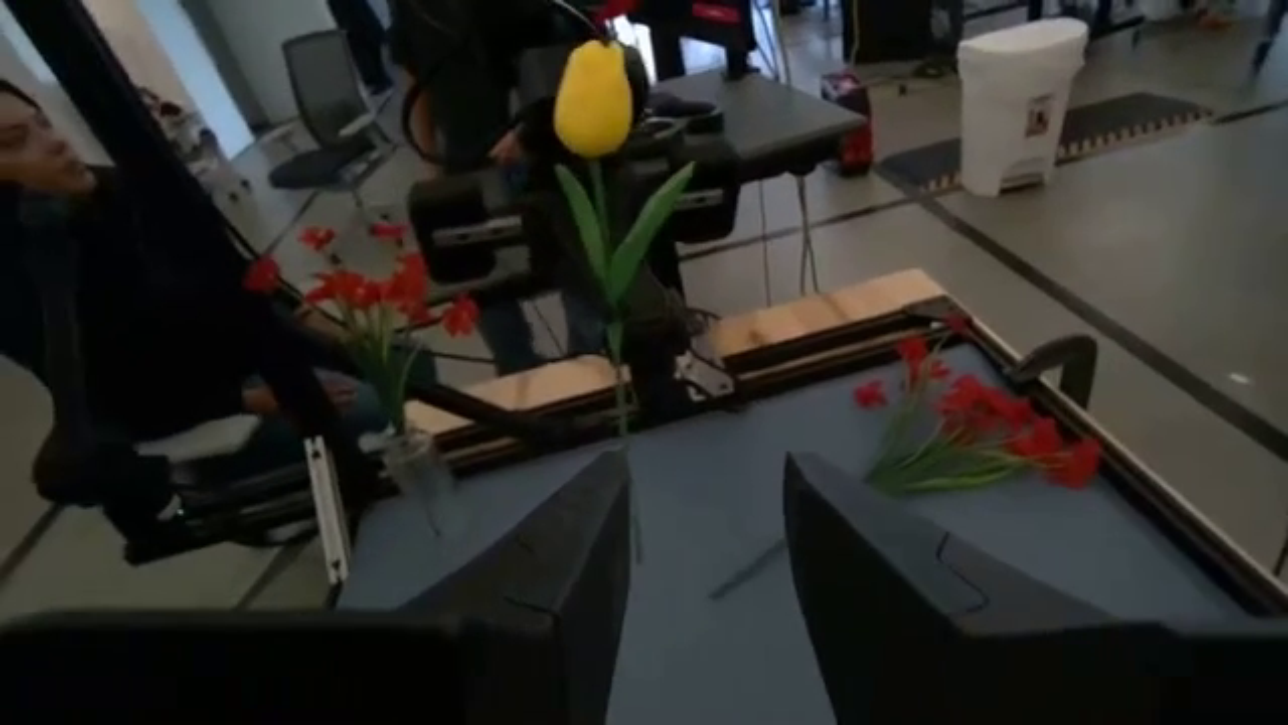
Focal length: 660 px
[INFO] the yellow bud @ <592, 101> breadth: 3.5 centimeters
